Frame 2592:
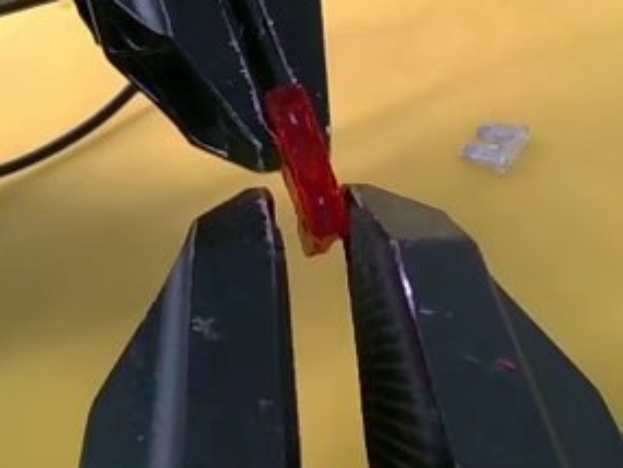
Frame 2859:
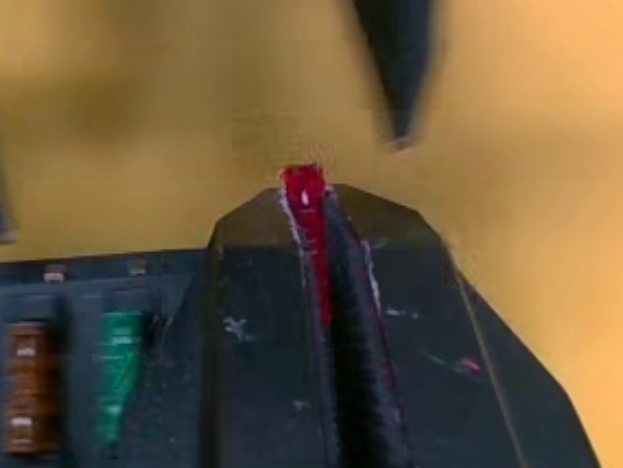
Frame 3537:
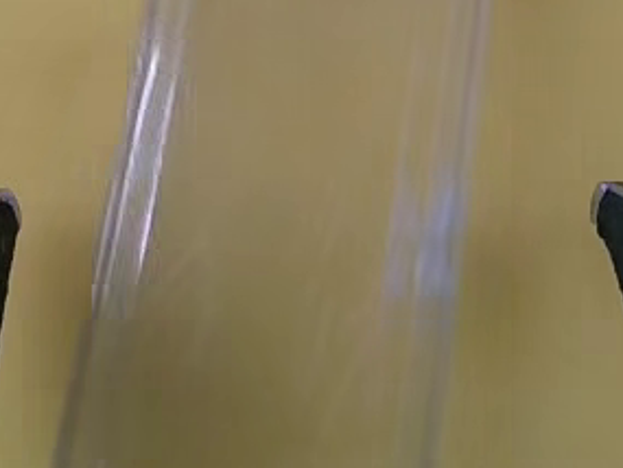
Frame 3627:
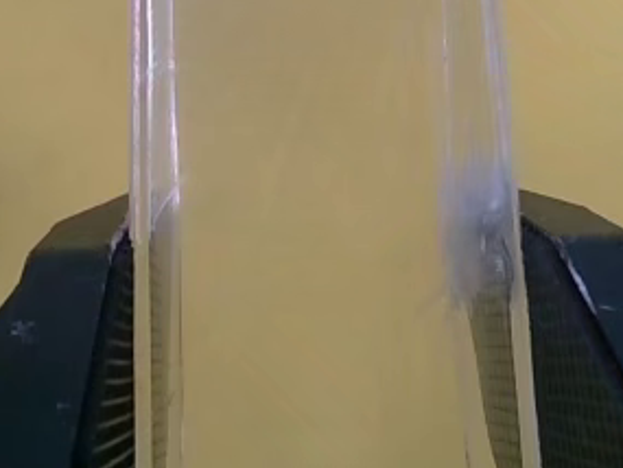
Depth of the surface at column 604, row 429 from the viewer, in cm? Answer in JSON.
{"answer_cm": 6.9}
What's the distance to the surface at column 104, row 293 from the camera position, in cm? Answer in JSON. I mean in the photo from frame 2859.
{"answer_cm": 15.2}
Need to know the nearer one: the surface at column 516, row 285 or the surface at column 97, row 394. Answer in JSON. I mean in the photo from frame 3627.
{"answer": "surface at column 97, row 394"}
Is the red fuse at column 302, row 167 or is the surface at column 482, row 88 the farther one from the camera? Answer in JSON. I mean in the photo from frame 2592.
{"answer": "surface at column 482, row 88"}
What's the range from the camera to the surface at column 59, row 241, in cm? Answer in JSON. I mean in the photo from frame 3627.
{"answer_cm": 7.9}
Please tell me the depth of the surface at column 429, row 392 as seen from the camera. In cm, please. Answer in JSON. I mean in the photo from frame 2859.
{"answer_cm": 6.7}
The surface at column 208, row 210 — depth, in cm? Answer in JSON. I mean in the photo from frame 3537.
{"answer_cm": 11.6}
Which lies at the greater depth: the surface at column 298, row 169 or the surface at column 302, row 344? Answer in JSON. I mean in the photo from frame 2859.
{"answer": "surface at column 298, row 169"}
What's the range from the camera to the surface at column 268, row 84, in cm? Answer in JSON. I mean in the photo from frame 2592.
{"answer_cm": 11.2}
